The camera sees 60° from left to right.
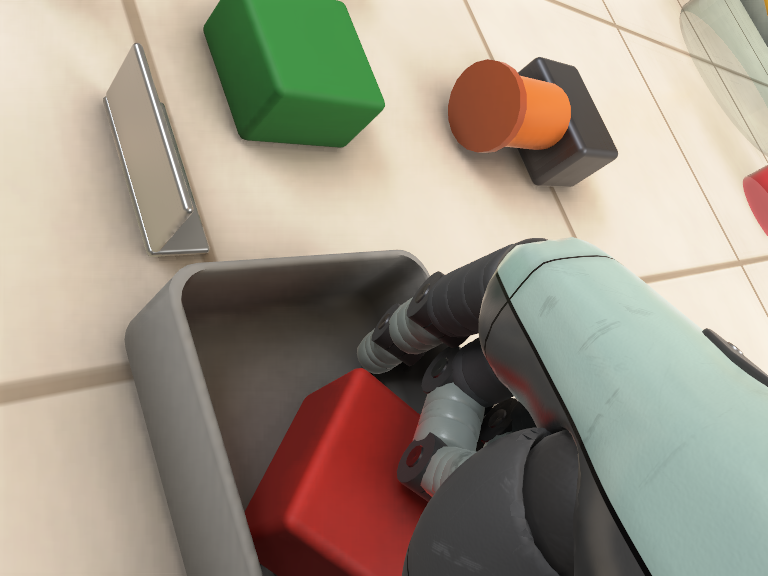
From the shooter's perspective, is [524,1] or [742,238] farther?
[742,238]

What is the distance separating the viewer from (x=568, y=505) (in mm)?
91

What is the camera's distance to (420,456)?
0.543 feet

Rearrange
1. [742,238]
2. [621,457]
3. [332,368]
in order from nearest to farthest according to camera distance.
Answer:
[621,457]
[332,368]
[742,238]

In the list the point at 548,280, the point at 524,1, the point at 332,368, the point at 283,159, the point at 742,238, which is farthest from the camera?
the point at 742,238

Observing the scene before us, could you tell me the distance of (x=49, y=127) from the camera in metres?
0.192

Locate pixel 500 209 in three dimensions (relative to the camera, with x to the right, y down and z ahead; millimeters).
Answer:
(57, -38, 326)

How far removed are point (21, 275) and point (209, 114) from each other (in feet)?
0.297

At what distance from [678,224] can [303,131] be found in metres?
0.319

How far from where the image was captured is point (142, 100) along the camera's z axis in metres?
0.187

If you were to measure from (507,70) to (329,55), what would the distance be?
0.319 feet

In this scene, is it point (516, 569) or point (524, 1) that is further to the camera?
point (524, 1)

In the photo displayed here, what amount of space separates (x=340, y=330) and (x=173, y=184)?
2.95 inches

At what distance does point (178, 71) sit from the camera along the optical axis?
0.762 feet

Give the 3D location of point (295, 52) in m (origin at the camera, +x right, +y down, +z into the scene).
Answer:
(-0.030, -0.080, 0.228)

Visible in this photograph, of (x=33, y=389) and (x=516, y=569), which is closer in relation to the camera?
(x=516, y=569)

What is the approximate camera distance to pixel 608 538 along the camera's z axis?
79mm

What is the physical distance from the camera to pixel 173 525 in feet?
0.534

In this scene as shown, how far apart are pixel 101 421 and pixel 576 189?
29.9cm

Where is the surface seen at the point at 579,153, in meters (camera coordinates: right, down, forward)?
(0.097, -0.067, 0.334)

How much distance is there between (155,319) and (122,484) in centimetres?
4.2

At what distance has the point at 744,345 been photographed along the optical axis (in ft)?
1.461

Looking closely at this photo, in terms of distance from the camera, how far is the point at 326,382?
0.697 feet
